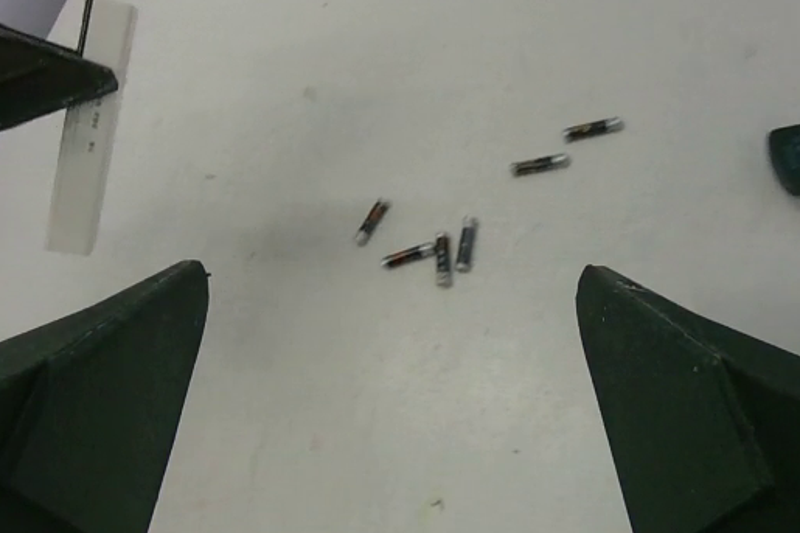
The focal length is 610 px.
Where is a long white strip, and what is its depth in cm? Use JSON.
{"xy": [111, 22], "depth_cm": 33.9}
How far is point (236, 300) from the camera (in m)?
0.523
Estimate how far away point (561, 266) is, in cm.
42.8
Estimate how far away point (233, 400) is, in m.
0.481
